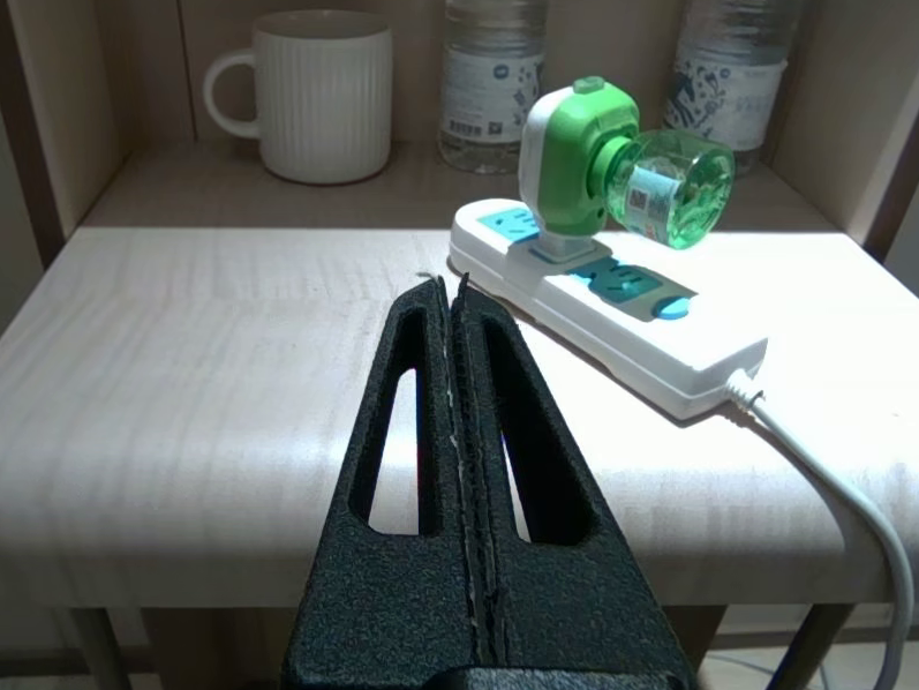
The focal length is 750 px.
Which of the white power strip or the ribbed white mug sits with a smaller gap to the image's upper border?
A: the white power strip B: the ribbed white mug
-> B: the ribbed white mug
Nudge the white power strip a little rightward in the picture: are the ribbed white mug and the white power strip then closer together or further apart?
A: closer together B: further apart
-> B: further apart
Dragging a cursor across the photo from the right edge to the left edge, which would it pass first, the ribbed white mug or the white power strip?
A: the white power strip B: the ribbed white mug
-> A: the white power strip
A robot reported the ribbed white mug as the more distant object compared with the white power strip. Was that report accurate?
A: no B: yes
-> B: yes
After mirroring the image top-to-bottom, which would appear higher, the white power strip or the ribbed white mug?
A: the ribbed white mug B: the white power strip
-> B: the white power strip
